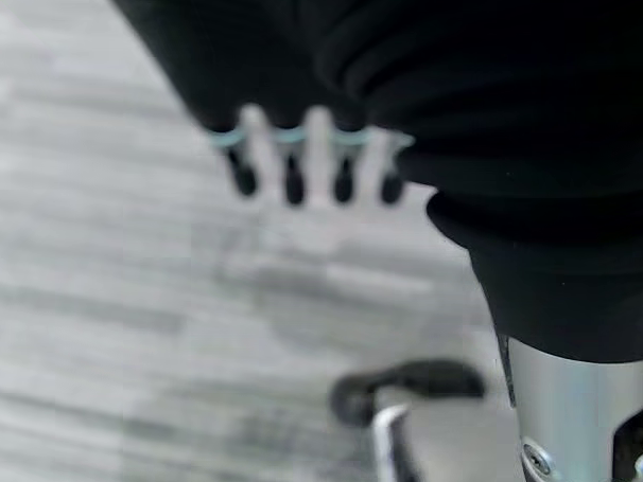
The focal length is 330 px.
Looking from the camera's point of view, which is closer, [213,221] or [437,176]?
[437,176]

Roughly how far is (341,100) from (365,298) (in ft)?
1.357

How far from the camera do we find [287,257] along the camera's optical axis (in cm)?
53.7

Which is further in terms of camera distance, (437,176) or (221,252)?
(221,252)

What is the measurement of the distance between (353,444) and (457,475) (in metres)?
0.303

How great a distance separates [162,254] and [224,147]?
46.8 centimetres

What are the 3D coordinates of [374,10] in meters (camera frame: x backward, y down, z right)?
(-0.067, -0.045, 0.010)

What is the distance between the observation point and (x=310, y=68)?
0.356 feet

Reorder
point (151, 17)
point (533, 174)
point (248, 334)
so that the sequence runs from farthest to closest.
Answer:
point (248, 334)
point (151, 17)
point (533, 174)

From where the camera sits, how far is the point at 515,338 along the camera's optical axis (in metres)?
0.093

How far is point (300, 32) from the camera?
0.082m

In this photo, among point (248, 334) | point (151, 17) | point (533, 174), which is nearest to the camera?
point (533, 174)

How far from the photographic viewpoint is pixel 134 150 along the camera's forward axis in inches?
24.51

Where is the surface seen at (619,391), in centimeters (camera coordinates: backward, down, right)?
(-8.2, 3.9, 7.8)

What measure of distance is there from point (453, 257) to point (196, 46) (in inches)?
19.88

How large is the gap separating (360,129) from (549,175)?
89 millimetres

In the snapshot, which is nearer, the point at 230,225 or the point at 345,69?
the point at 345,69

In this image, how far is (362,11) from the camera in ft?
0.224

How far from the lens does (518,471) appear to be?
0.179 meters

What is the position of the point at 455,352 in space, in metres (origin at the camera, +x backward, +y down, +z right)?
(-0.476, 0.165, 0.198)

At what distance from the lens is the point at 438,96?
6.8 cm

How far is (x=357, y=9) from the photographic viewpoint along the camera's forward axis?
69 mm

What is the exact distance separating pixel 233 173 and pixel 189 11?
7.6cm
